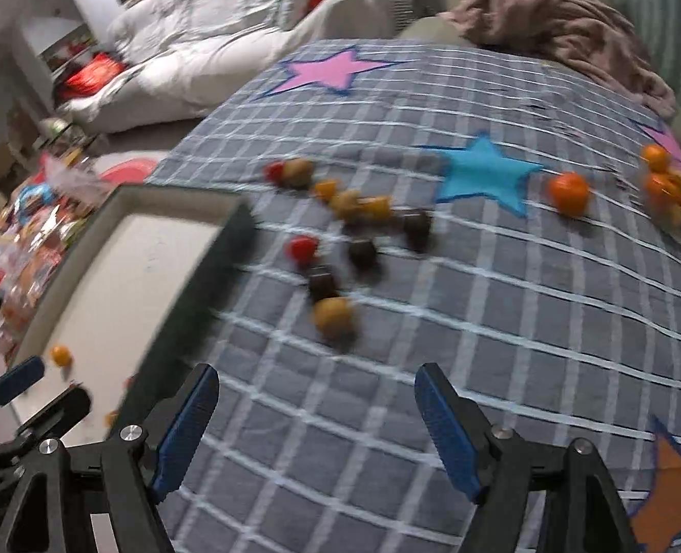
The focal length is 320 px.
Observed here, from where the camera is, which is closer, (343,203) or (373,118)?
(343,203)

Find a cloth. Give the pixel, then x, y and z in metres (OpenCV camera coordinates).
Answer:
[272,287], at (-0.050, 0.008, 0.229)

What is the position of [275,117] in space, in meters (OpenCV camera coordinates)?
(-0.081, -0.210, 0.370)

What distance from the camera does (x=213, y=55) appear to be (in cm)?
101.9

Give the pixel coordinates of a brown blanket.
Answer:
[554, 19]

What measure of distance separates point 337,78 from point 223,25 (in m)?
1.563

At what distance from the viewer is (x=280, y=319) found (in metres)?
0.214

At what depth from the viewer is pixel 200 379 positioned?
92 millimetres

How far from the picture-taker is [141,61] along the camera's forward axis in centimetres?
161.3

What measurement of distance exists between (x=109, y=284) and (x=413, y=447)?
30.9cm

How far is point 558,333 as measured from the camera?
17.3cm

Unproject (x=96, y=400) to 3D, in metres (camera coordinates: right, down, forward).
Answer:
(-0.206, 0.105, 0.193)

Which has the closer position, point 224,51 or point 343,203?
point 343,203

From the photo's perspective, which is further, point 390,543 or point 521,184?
point 521,184

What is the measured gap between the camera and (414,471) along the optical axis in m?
0.149

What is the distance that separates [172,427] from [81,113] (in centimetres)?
272.8

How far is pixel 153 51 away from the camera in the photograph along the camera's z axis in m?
1.537

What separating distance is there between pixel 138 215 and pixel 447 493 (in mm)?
395

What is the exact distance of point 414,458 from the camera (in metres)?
0.153
